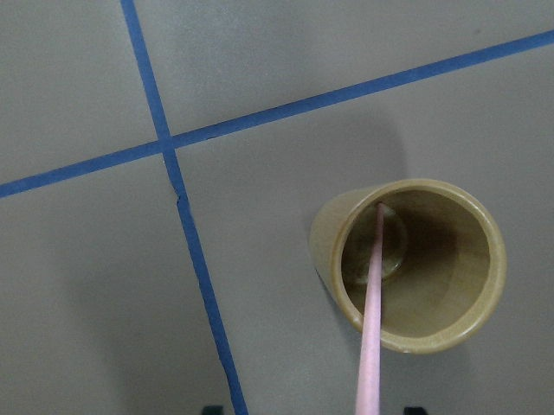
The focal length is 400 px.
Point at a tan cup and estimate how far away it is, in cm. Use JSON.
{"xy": [447, 311], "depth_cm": 20.7}
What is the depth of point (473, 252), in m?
0.21
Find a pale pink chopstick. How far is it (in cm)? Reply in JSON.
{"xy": [368, 375], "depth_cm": 15.3}
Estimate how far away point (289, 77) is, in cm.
31.5
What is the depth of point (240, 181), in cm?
31.7
